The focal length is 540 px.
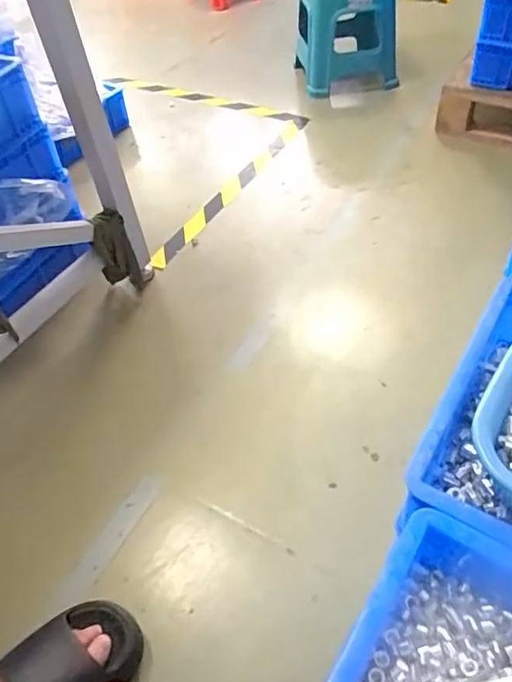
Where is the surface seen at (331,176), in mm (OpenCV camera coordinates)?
(188, -411, 1314)

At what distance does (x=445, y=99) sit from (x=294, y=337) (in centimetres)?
81.7

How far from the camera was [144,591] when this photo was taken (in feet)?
2.427

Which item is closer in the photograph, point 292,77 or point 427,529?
point 427,529

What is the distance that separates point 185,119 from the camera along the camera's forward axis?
1569mm

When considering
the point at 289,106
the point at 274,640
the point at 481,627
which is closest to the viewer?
the point at 481,627

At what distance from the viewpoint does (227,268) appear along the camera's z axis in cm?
113.3

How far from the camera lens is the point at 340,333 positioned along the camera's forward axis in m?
1.022

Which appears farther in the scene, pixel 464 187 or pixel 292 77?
pixel 292 77

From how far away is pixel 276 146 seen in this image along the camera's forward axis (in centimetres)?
139.9

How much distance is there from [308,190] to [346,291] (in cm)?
33.8

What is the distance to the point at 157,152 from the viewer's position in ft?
4.757

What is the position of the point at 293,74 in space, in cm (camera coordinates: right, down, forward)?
(12.1, -85.6, 168.4)

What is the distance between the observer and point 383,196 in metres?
1.284

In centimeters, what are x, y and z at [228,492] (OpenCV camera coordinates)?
(-4.0, 22.5, 81.9)

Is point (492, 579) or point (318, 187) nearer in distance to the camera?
point (492, 579)

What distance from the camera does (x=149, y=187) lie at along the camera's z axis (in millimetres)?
1402

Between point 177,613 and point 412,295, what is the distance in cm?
71.5

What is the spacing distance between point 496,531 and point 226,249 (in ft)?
2.832

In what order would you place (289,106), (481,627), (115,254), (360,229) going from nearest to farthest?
(481,627) → (115,254) → (360,229) → (289,106)

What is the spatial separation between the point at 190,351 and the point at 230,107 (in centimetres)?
91.1

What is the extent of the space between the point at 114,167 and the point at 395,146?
0.750 meters

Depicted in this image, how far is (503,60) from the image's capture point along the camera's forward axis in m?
1.236
